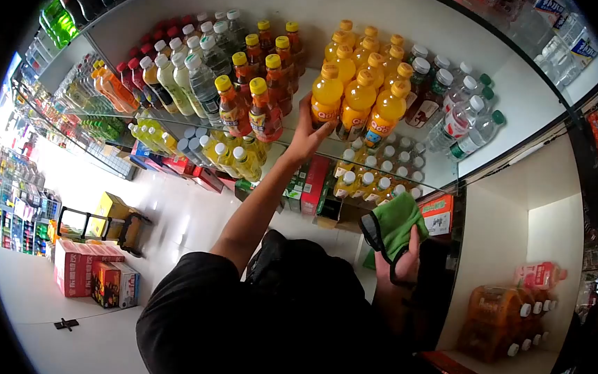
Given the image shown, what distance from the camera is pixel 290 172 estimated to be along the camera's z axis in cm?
45.5

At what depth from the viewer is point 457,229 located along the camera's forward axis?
0.47m

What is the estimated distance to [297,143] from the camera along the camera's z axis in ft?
1.45

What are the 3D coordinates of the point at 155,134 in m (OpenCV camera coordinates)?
(-0.691, -0.253, 0.831)

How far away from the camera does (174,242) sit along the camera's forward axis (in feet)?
5.19

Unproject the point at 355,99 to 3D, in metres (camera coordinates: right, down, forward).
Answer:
(0.104, -0.165, 0.369)

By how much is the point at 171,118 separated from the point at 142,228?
1.65 m

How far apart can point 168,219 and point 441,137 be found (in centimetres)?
210.4

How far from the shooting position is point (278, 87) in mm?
448

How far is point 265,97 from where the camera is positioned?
0.39 metres

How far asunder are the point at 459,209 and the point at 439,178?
14.9cm

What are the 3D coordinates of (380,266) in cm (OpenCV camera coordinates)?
(17.1, 16.9, 40.9)

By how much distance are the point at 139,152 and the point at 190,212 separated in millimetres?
702

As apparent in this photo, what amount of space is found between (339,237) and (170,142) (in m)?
1.33

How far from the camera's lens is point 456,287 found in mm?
387

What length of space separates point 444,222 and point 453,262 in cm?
16.1

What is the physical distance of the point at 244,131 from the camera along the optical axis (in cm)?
51.6

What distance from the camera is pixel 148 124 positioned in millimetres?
855
